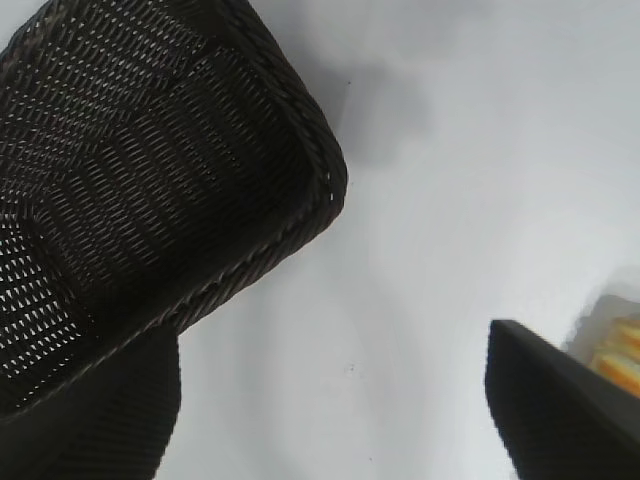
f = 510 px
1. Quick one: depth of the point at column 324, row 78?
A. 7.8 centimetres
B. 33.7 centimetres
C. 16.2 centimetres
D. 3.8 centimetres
B. 33.7 centimetres
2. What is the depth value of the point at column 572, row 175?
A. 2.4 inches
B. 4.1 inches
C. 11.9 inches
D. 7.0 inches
C. 11.9 inches
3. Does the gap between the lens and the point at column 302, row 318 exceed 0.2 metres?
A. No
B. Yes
B. Yes
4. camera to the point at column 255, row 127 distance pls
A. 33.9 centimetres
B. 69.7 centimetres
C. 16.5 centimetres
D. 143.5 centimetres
A. 33.9 centimetres
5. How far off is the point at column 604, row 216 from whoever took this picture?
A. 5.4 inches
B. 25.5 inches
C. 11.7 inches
C. 11.7 inches
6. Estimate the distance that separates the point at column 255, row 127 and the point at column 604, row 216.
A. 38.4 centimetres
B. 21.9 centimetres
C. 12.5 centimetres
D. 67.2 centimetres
B. 21.9 centimetres
